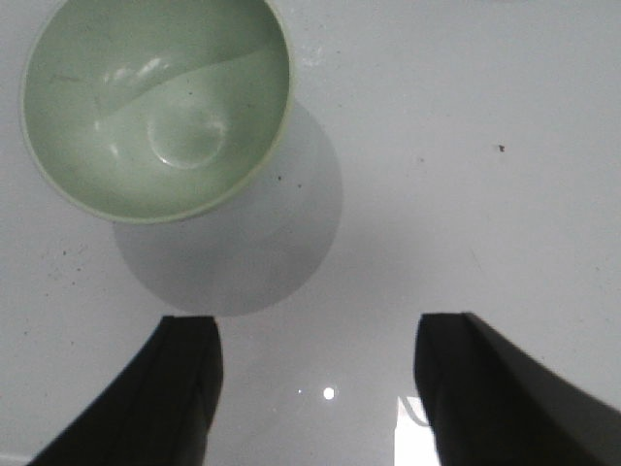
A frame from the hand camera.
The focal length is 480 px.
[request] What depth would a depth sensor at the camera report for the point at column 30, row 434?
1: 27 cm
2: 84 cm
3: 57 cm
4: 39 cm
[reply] 1
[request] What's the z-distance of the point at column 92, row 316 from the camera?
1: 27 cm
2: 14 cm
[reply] 1
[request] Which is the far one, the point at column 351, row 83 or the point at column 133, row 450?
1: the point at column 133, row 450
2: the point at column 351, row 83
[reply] 2
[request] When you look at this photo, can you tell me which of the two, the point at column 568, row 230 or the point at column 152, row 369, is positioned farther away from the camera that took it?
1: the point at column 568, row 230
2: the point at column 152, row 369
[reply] 1
